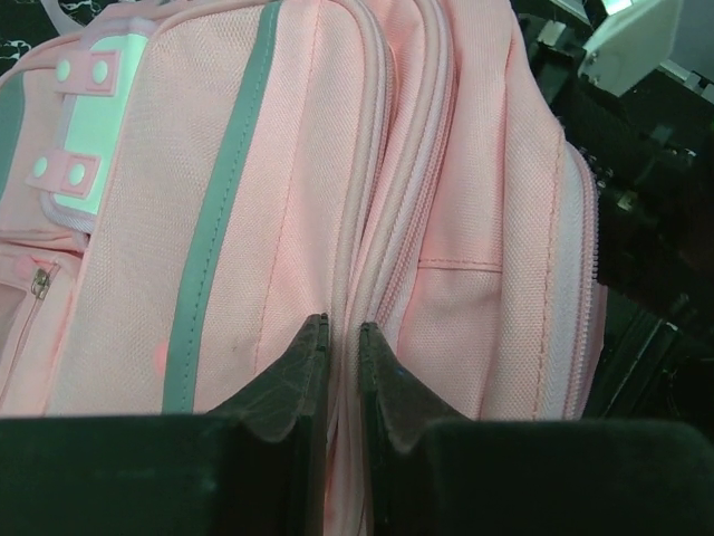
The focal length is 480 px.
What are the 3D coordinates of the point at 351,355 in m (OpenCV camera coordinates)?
(-0.001, 0.024, 0.134)

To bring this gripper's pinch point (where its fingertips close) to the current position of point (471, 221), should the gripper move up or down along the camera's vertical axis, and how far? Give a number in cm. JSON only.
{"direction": "up", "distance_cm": 3.3}

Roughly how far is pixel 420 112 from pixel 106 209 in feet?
0.391

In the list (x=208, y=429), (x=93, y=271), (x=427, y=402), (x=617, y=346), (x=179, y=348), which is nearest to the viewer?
(x=208, y=429)

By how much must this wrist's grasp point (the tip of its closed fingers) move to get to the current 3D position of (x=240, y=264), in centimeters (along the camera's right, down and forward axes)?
(-3.3, -2.0, 0.5)

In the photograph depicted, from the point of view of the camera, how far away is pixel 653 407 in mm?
381

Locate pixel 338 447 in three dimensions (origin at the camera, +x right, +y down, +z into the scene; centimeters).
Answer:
(-0.5, 4.6, 12.4)

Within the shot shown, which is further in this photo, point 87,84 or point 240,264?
point 87,84

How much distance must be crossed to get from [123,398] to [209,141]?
0.307 feet

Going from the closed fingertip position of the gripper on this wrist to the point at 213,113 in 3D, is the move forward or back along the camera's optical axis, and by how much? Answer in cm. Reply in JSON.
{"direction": "forward", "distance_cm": 2.3}

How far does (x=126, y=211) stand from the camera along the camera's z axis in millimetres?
176

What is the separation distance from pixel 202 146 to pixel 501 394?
0.422ft

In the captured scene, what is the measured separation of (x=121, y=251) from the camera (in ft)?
0.570

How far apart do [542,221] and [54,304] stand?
231mm

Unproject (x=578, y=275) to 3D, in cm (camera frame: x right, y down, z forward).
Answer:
(6.2, 0.2, 13.6)

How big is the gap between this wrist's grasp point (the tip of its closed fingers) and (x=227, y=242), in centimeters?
4.7

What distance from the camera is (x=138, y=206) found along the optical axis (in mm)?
175

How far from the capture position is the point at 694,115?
0.422 m

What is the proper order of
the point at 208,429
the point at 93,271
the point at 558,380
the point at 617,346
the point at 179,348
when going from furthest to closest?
the point at 617,346, the point at 93,271, the point at 179,348, the point at 558,380, the point at 208,429

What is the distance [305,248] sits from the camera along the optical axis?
0.150 meters

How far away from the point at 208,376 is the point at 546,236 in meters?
0.109

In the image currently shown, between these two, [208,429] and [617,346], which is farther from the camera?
[617,346]

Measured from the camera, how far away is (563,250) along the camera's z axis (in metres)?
0.137

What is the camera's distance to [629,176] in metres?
0.175

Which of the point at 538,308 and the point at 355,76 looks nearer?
the point at 538,308

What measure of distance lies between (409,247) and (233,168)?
2.59 inches

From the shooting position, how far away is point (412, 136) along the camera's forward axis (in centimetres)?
14.8
